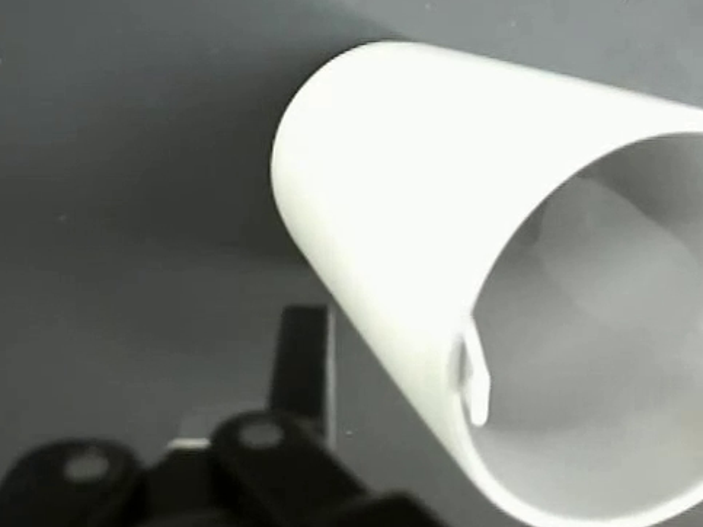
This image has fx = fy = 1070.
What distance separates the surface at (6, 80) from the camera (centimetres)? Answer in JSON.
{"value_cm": 26.6}
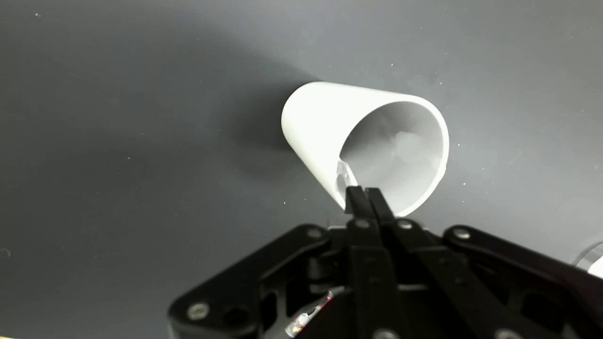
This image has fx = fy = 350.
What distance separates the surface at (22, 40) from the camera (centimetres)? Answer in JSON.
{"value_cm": 23.4}
